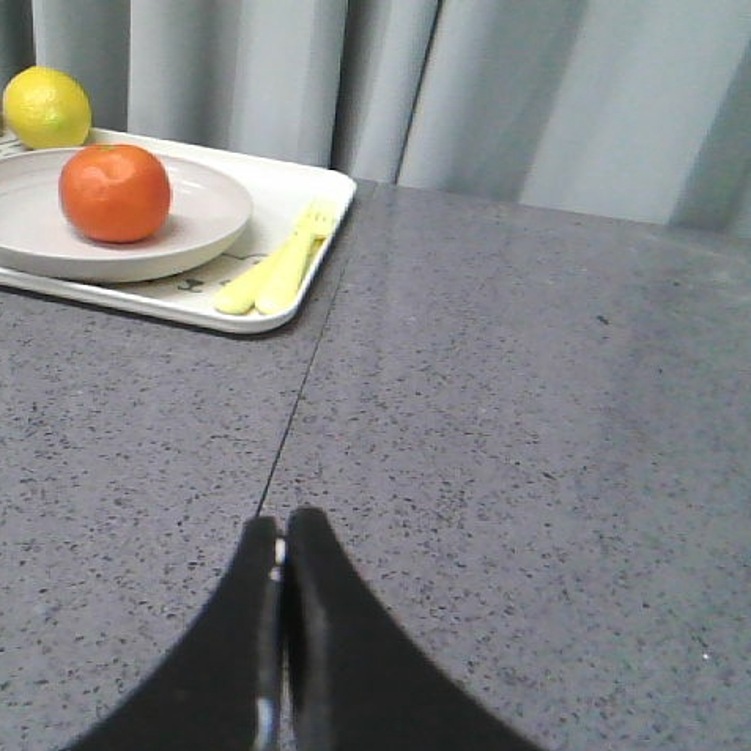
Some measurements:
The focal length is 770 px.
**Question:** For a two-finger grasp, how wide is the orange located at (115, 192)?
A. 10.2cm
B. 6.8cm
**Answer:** B

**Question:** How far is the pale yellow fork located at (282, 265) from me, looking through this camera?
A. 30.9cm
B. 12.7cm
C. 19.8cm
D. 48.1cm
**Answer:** D

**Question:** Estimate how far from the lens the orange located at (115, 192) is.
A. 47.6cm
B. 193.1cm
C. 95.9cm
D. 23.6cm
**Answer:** A

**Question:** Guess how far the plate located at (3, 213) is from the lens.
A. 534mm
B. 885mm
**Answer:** A

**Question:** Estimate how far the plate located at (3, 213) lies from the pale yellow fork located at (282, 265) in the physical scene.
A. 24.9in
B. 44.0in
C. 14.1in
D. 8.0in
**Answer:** D

